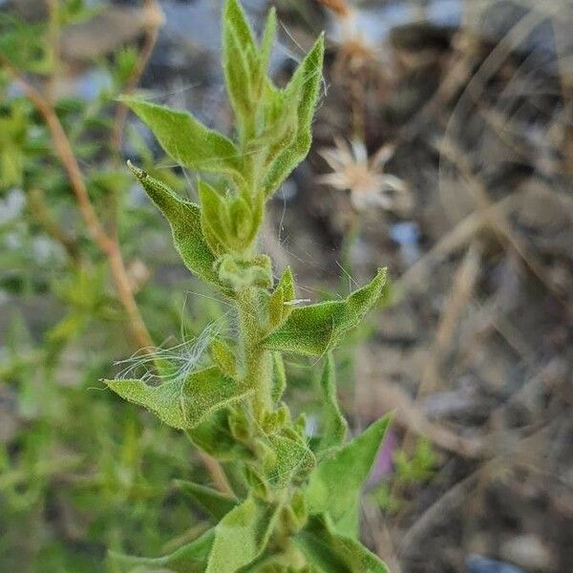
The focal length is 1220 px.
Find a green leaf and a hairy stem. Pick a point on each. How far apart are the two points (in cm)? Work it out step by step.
Green leaf: pixel (305, 116), depth ~ 14.3 cm
Hairy stem: pixel (254, 351), depth ~ 15.1 cm
Offset across the image ~ 2.9 cm
Depth offset = 15.1 - 14.3 = 0.8 cm
Distance = sqrt(offset across the image**2 + depth offset**2) = sqrt(2.9**2 + 0.8**2) = 3.0 cm
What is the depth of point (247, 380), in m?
0.153
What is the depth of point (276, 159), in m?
0.145
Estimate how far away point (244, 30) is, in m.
0.142
